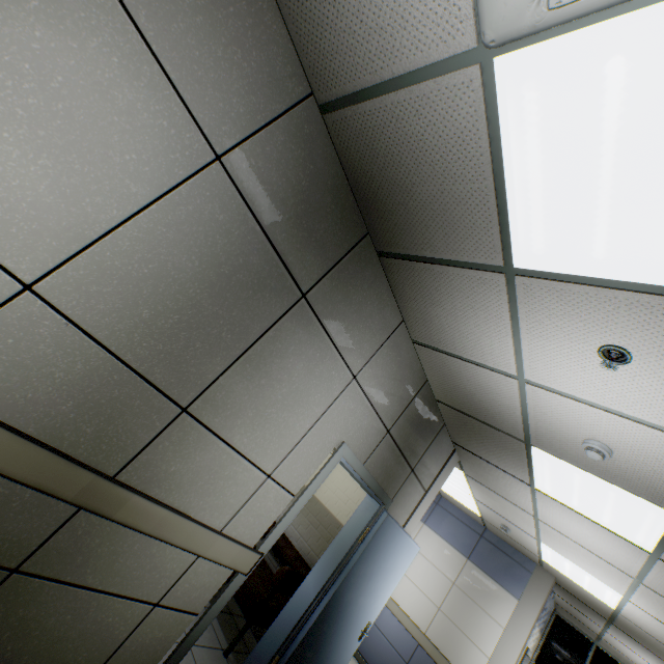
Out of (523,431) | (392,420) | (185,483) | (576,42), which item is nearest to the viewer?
(576,42)

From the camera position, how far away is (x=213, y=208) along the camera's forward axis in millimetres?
1700

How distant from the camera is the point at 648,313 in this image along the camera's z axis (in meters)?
1.47

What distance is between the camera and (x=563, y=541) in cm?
417

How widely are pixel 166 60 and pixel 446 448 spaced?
14.9ft

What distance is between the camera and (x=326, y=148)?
2027mm

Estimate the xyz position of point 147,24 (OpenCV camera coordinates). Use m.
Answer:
(-0.75, -1.25, 1.35)

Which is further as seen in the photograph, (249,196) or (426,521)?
(426,521)

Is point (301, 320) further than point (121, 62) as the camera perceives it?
Yes

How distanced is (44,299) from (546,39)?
208 centimetres

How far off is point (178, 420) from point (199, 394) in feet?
0.58

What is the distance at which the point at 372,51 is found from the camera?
147 centimetres

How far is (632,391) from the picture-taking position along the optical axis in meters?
1.83

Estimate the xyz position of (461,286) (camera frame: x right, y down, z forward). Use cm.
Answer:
(84, -29, 216)

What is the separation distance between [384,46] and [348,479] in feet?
16.0

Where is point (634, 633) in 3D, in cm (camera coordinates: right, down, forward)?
(448, 446, 491)

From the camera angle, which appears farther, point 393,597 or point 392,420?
point 393,597

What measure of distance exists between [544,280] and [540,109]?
0.81 metres

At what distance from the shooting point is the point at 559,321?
5.98 feet

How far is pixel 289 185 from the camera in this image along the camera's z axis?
1.94 metres

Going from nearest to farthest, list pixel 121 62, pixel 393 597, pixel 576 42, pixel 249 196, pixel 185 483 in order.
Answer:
1. pixel 576 42
2. pixel 121 62
3. pixel 249 196
4. pixel 185 483
5. pixel 393 597

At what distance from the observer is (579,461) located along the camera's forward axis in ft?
8.74

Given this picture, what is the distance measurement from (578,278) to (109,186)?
2162mm
